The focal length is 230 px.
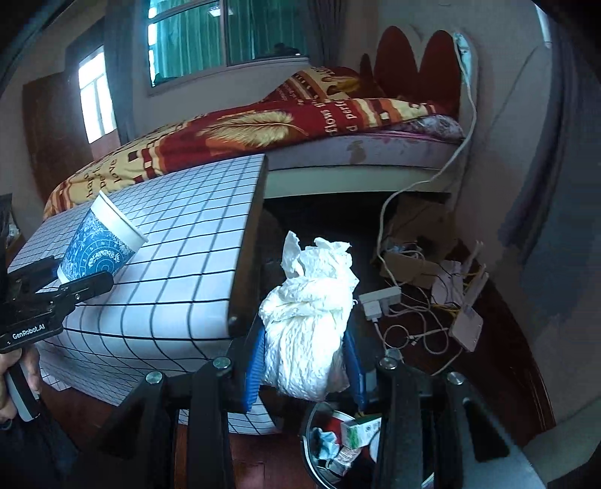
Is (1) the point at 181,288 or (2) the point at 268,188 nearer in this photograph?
(1) the point at 181,288

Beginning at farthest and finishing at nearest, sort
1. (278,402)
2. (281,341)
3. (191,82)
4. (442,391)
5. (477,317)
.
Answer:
(191,82)
(477,317)
(278,402)
(281,341)
(442,391)

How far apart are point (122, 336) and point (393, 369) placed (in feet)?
0.835

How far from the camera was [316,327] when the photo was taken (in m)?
0.093

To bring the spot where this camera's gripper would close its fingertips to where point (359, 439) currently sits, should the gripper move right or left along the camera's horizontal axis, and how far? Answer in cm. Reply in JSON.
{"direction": "right", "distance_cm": 10.2}

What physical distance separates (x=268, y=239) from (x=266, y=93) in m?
1.648

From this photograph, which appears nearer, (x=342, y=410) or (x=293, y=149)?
(x=342, y=410)

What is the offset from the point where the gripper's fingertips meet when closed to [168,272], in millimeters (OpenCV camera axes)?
(-159, -22, 107)

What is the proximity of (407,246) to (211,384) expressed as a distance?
89.0 centimetres

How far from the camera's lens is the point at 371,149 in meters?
0.638

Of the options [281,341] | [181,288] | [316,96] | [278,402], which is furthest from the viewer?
[316,96]

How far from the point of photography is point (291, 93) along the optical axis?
126.0cm

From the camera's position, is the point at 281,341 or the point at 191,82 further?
the point at 191,82

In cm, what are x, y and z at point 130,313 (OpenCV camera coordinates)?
(-18.4, 5.8, 19.0)

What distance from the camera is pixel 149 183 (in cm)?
54.2

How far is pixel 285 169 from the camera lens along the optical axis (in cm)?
67.1

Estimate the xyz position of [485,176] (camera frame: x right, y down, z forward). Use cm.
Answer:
(65.5, -29.6, 59.3)

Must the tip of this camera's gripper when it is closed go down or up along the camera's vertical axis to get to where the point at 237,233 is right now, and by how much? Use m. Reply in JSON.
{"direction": "up", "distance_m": 0.068}

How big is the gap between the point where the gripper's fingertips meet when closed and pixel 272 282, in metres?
0.574

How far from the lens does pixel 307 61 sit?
146.3 centimetres

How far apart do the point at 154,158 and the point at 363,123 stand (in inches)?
25.93

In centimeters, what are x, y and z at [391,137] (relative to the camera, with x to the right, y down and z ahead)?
(27.6, -38.0, 61.3)

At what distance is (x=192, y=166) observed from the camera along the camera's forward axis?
587 mm

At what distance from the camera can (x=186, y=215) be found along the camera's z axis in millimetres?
340

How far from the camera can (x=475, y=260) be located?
0.713m

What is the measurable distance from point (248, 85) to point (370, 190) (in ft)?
5.430

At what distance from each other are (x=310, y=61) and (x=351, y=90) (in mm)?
835
